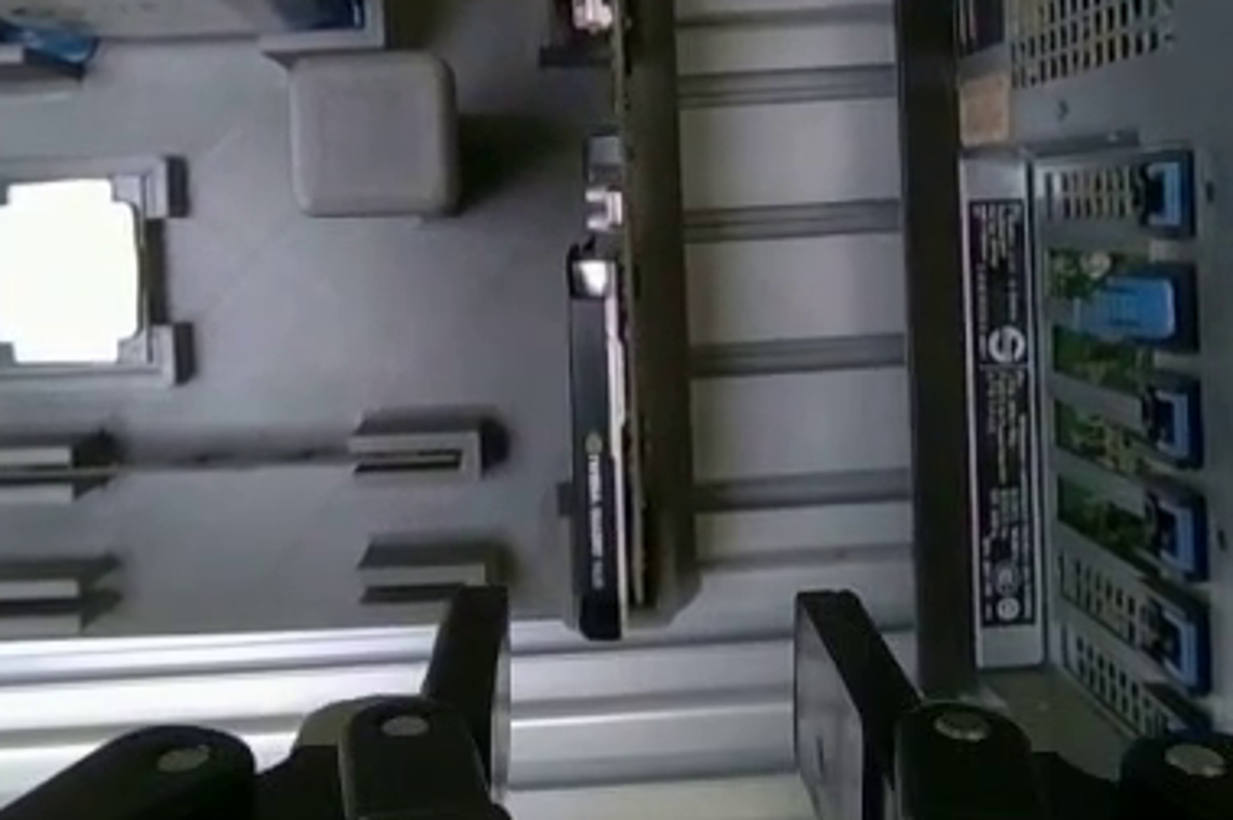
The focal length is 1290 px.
the depth move for the grey block seen at (372, 118) to reach the grey parts tray seen at (320, 437), relative to the camera, is farther
The vertical direction in the picture that takes the grey block seen at (372, 118) to the grey parts tray seen at (320, 437) is down.
